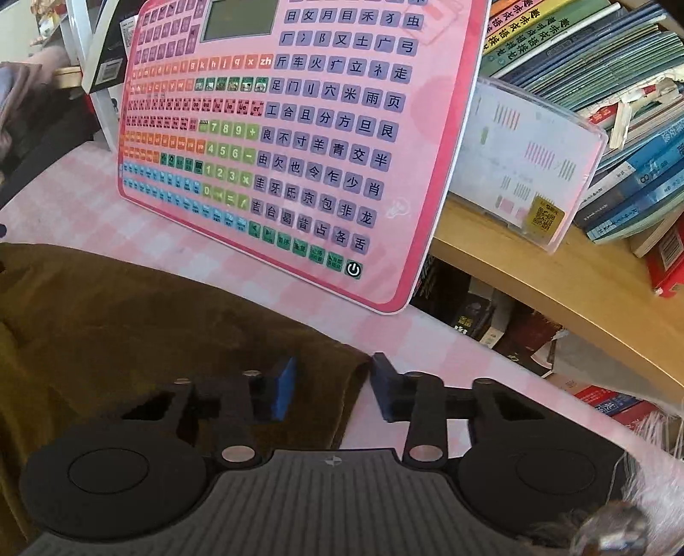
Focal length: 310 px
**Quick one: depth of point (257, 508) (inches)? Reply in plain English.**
The camera is 1.7 inches from point (257, 508).

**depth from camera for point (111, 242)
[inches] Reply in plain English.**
The depth is 9.3 inches.

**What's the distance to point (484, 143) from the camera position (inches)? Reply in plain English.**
5.8 inches.

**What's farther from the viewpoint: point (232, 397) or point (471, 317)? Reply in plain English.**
Probably point (471, 317).

